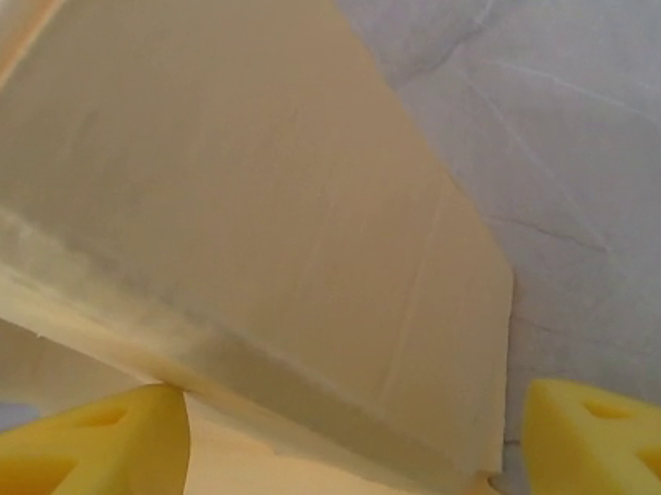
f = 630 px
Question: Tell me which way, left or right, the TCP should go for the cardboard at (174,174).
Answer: left

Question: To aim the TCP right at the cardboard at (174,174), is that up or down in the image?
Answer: up

